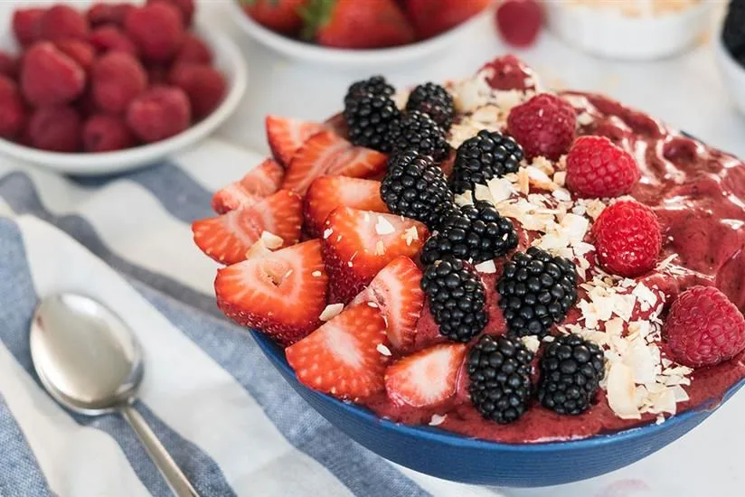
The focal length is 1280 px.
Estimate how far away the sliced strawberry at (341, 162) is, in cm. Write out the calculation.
Opposite edges: (281, 184), (386, 156)
Physical size ≈ 3.5 cm
Size in the image = √((386 - 281)² + (184 - 156)²) = 109 px
Distance from the camera = focal length × physical size / size in the image = 1280 × 3.5 / 109 = 41.1 cm
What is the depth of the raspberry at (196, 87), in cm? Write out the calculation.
Opposite edges: (177, 63), (208, 115)
Physical size ≈ 2.7 cm
Size in the image = √((208 - 177)² + (115 - 63)²) = 61 px
Distance from the camera = focal length × physical size / size in the image = 1280 × 2.7 / 61 = 56.7 cm
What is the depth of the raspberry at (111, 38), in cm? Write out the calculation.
Opposite edges: (90, 41), (136, 47)
Physical size ≈ 2.0 cm
Size in the image = √((136 - 90)² + (47 - 41)²) = 46 px
Distance from the camera = focal length × physical size / size in the image = 1280 × 2.0 / 46 = 55.7 cm
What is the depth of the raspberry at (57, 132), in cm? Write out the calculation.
Opposite edges: (27, 129), (81, 129)
Physical size ≈ 2.3 cm
Size in the image = 81 - 27 = 54 px
Distance from the camera = focal length × physical size / size in the image = 1280 × 2.3 / 54 = 54.5 cm
